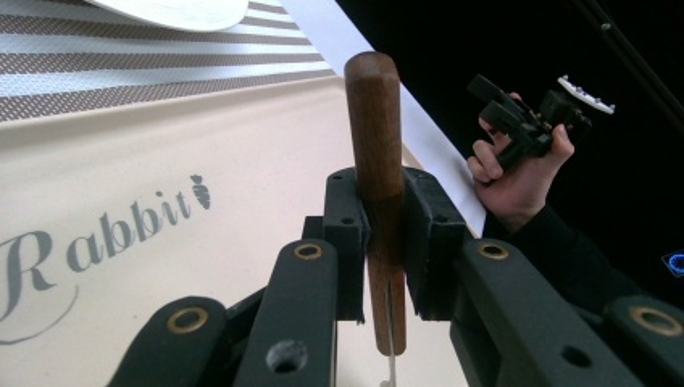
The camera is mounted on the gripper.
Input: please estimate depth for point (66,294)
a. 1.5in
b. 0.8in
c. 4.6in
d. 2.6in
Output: c
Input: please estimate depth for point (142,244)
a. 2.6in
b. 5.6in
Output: b
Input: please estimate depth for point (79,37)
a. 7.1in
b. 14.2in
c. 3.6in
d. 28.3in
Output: a
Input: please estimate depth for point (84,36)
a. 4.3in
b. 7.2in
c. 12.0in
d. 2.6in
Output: b
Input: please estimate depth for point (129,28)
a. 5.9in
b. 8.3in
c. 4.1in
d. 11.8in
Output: b
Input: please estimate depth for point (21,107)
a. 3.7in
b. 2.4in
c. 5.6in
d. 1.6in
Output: c
